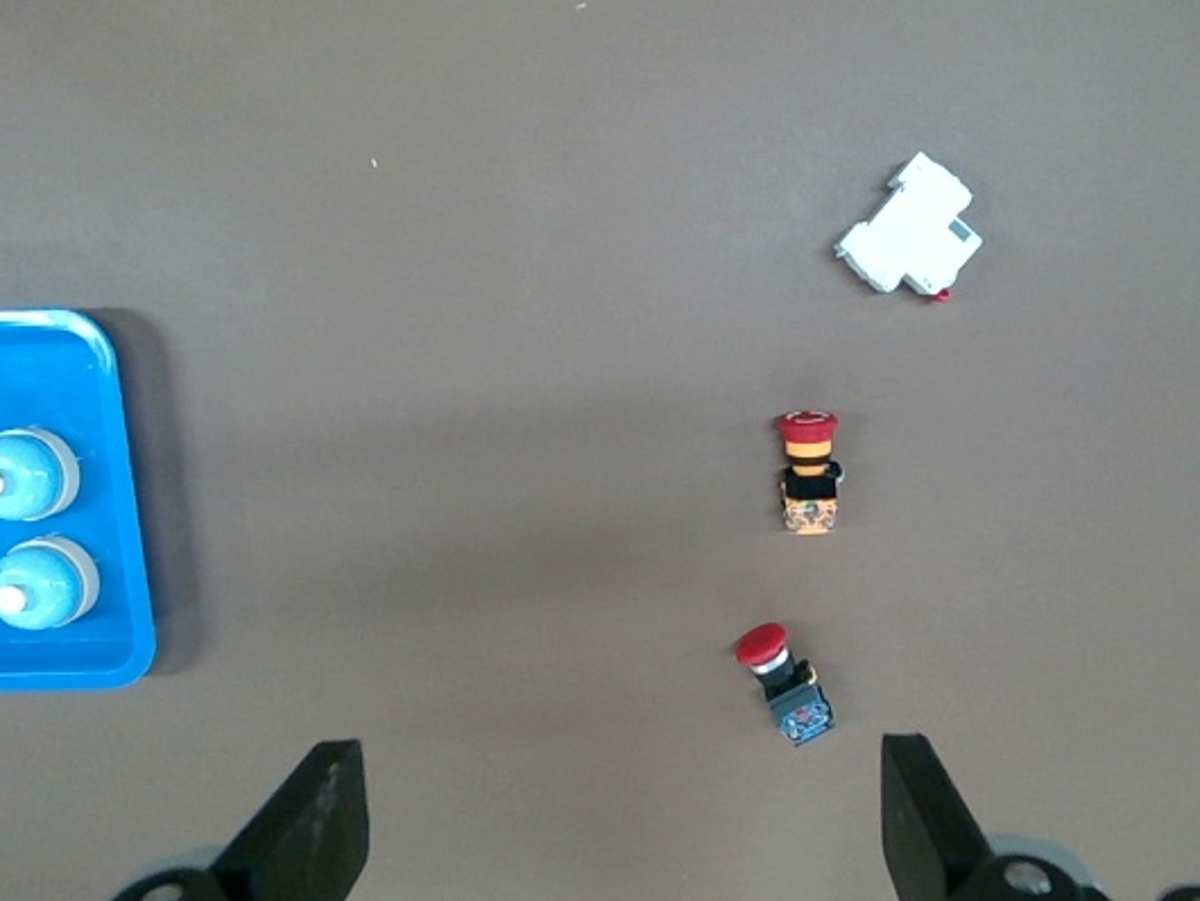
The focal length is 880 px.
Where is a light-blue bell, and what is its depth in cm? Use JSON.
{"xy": [21, 476], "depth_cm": 57.3}
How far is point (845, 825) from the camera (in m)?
0.637
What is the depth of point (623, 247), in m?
0.574
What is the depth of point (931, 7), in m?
0.542
